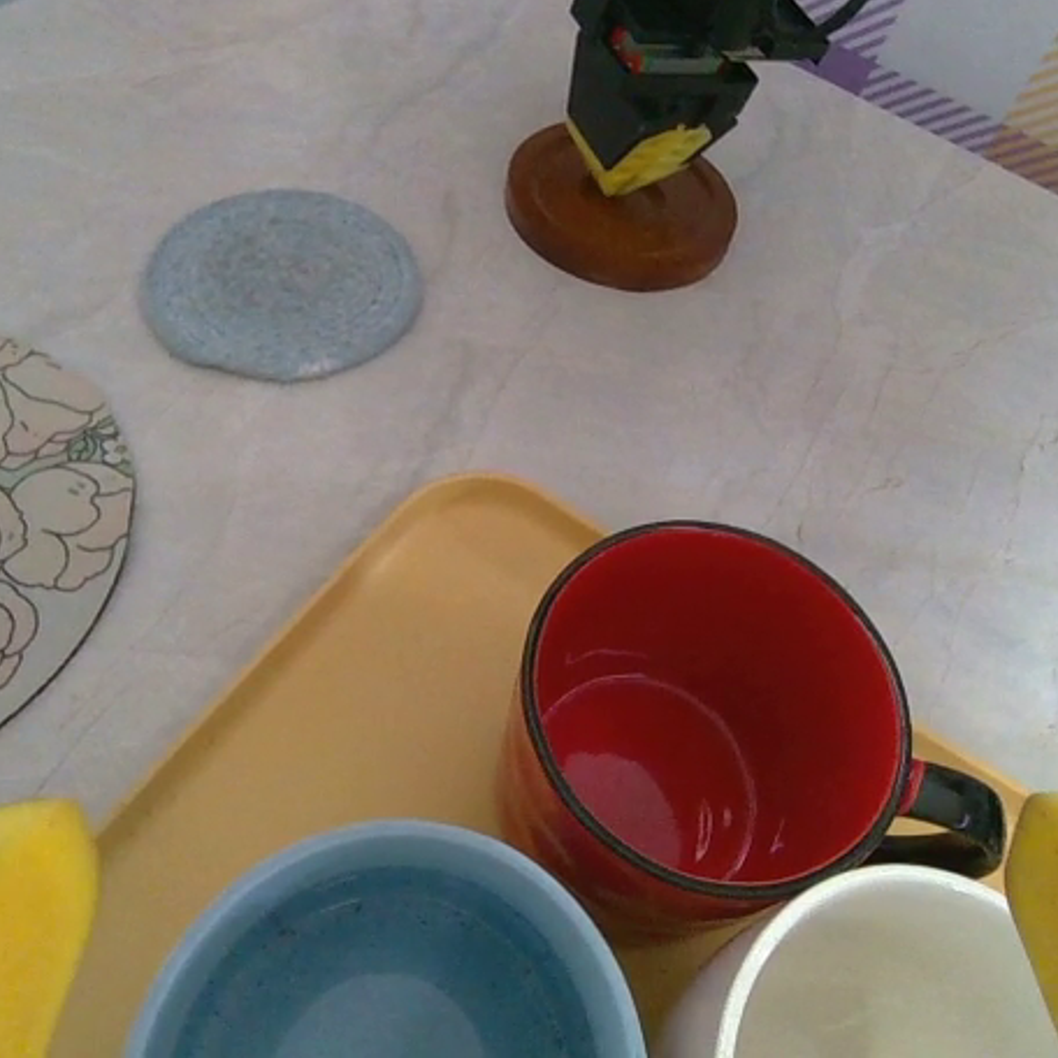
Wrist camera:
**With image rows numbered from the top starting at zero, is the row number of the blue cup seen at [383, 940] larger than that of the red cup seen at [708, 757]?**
yes

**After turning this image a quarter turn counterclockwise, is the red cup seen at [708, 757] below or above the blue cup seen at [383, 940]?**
above

